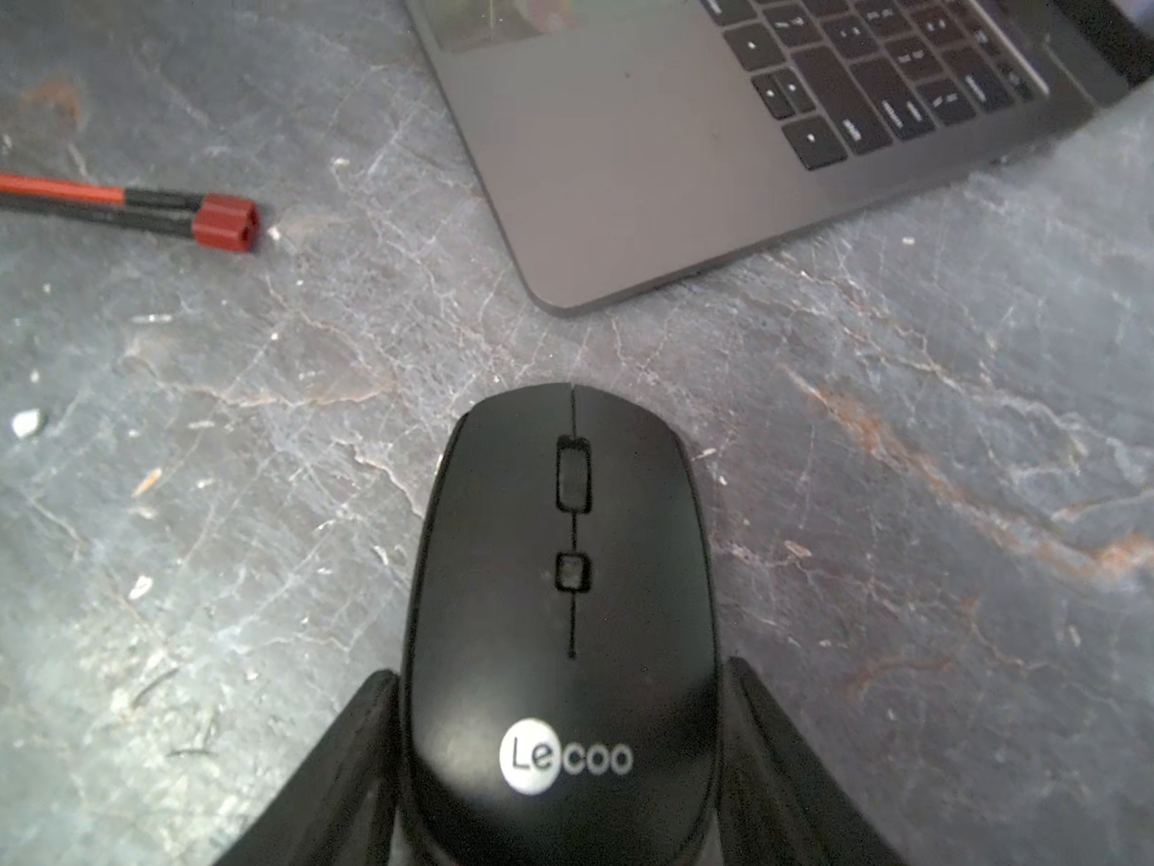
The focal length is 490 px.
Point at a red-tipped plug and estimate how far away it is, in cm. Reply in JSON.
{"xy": [228, 218], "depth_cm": 12.5}
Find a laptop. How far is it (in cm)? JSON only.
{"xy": [673, 130], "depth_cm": 15.7}
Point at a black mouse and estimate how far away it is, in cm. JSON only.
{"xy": [560, 665], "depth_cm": 8.1}
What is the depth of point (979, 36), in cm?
18.1
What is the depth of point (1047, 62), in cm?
17.9
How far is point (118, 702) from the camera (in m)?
0.098
